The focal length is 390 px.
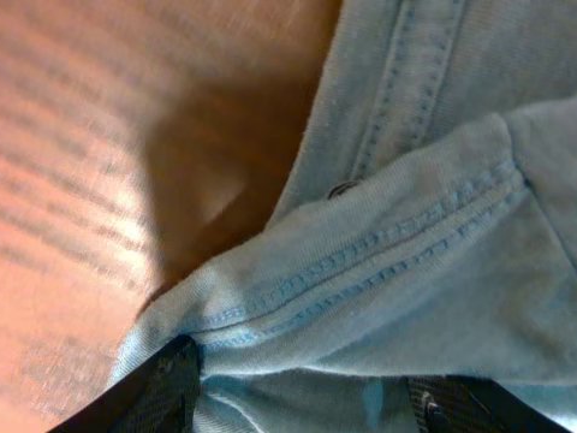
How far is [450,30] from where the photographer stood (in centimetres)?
6.6

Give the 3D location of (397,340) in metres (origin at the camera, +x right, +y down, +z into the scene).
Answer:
(0.022, 0.026, 0.079)

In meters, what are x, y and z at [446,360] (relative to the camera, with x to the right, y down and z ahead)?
(0.032, 0.029, 0.077)

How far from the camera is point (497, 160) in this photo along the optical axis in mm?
70

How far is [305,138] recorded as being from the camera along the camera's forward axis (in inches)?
2.85

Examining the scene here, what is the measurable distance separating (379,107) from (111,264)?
0.211ft

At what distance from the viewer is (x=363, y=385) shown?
0.09 metres

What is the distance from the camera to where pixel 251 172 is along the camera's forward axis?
0.251 ft

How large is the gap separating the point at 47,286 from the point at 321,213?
0.06 m

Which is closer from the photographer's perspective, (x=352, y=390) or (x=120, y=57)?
(x=120, y=57)

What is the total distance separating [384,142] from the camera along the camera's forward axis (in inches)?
2.86

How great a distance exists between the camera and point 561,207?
72mm

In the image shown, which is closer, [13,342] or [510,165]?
[510,165]

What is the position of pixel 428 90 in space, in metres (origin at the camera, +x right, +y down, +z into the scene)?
(0.025, -0.023, 0.069)

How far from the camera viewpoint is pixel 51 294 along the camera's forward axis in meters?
0.09

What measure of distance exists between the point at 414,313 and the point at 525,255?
2.5 cm

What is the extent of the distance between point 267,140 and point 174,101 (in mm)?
18

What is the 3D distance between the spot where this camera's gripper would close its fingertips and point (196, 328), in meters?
0.03

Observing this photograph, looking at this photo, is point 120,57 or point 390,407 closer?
point 120,57

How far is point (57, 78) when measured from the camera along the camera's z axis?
7.0cm

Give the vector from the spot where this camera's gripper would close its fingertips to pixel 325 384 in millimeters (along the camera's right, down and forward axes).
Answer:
(6, 5, -5)

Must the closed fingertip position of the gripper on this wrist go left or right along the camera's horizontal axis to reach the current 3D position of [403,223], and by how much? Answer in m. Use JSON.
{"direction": "right", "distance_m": 0.019}

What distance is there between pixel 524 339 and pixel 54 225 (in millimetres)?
99

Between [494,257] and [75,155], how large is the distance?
0.274ft
